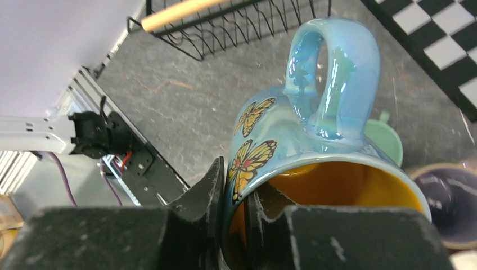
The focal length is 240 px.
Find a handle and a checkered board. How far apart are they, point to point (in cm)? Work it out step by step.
Handle: pixel (337, 122), depth ≈ 9.0 cm
Checkered board: pixel (431, 25), depth ≈ 35.6 cm
Difference in the image plane ≈ 29.6 cm
Depth difference = 35.6 - 9.0 = 26.6 cm
Total distance = √(difference in the image plane² + depth difference²) = √(29.6² + 26.6²) = 39.8 cm
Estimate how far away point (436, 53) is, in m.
0.349
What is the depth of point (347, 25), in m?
0.093
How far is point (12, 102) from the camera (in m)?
0.654
